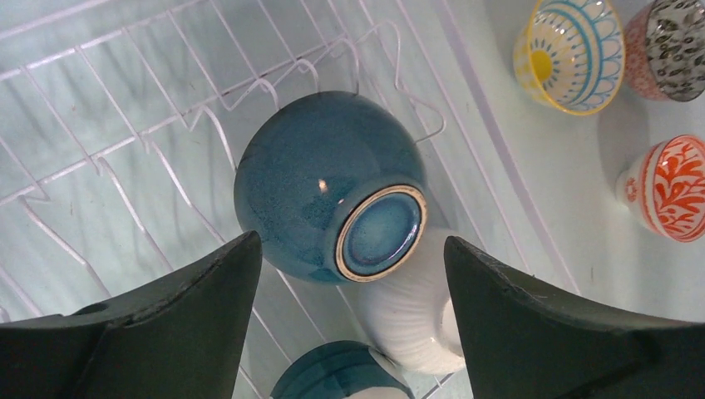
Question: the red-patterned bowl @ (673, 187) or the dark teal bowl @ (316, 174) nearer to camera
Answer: The dark teal bowl.

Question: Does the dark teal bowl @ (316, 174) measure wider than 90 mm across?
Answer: Yes.

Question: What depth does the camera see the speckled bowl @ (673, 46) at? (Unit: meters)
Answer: 0.412 m.

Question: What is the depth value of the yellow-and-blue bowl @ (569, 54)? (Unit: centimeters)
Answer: 37.0 cm.

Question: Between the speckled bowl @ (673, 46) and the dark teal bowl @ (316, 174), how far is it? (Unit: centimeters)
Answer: 48.4 cm.

